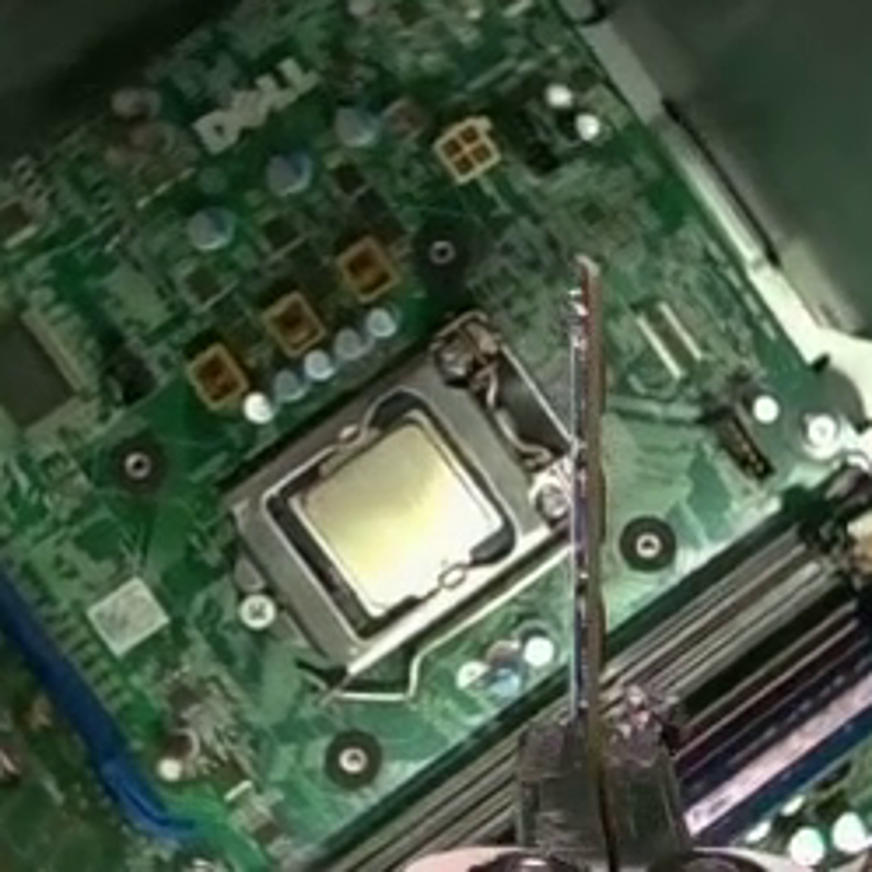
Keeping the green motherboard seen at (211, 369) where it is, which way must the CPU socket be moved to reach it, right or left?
Left
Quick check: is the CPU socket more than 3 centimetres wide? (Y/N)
Y
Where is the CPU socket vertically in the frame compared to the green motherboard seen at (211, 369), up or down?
Down
